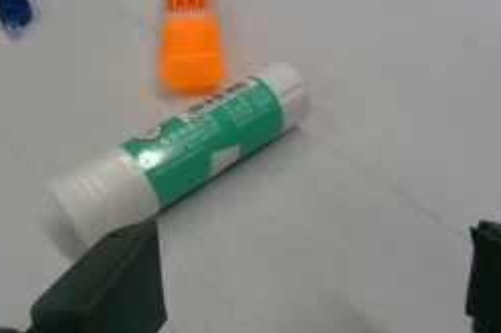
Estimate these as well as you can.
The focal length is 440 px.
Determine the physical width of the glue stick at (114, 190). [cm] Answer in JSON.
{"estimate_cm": 2.4}

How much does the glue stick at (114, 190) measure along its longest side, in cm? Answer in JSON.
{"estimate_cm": 9.3}

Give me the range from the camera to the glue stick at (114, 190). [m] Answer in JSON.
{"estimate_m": 0.137}

